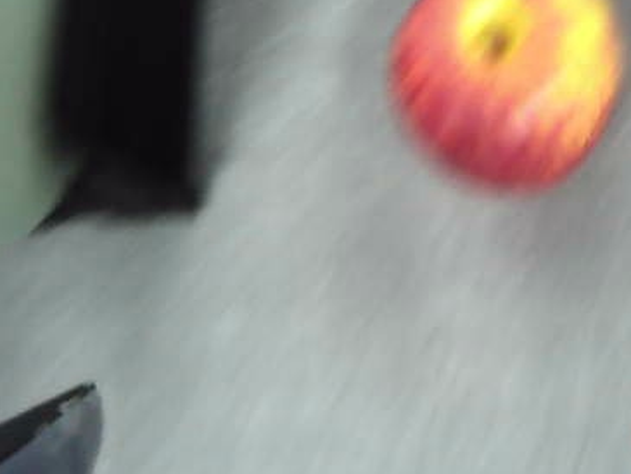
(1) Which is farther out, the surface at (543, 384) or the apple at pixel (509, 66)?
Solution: the surface at (543, 384)
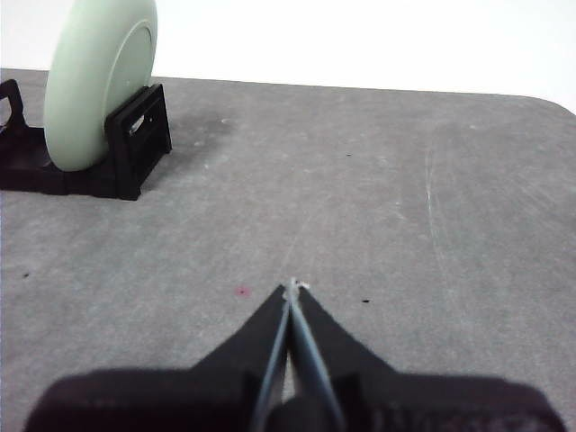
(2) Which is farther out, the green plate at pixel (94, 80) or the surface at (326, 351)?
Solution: the green plate at pixel (94, 80)
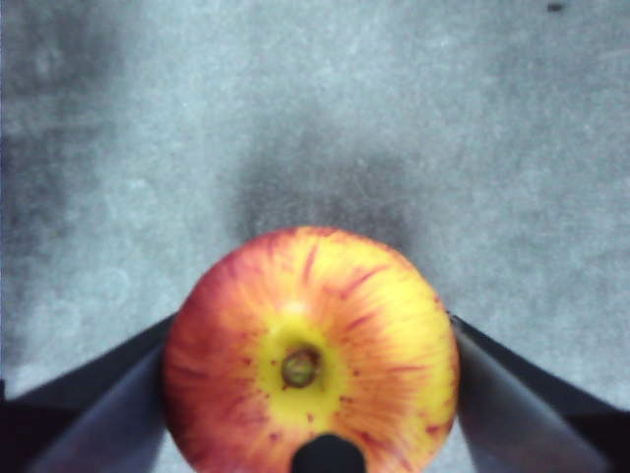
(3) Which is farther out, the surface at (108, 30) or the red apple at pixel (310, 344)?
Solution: the surface at (108, 30)
